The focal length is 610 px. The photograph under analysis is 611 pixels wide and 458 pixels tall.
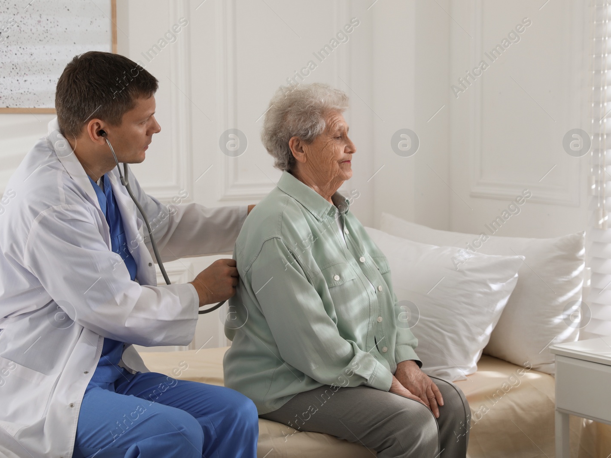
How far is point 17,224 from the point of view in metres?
1.37

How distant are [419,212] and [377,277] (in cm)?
106

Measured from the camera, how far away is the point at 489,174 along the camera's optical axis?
2.58 meters

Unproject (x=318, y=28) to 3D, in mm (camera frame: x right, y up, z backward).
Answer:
(62, 930, -2816)

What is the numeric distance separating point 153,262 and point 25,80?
43.0 inches

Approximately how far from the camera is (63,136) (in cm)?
150

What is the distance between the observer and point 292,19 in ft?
9.03

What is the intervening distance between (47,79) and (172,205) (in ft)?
2.82

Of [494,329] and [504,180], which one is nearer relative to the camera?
[494,329]

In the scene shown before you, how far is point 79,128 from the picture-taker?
1479 mm

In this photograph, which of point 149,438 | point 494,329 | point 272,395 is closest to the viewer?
point 149,438

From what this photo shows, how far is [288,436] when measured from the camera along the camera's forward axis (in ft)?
5.13

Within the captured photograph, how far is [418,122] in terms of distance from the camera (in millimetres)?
2708

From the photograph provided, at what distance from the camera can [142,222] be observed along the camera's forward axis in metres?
1.75

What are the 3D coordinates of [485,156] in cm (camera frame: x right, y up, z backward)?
(77, 31, -259)

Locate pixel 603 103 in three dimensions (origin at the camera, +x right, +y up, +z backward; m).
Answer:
(1.04, 0.44, -2.11)

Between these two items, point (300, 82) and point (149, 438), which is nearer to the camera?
point (149, 438)

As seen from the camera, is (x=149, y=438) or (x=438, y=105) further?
(x=438, y=105)

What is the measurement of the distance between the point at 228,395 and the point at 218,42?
1.63 m

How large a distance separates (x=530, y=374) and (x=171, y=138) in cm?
166

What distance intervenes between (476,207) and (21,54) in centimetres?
192

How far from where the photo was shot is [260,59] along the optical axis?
269 centimetres

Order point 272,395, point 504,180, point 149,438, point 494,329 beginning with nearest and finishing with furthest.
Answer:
point 149,438 < point 272,395 < point 494,329 < point 504,180
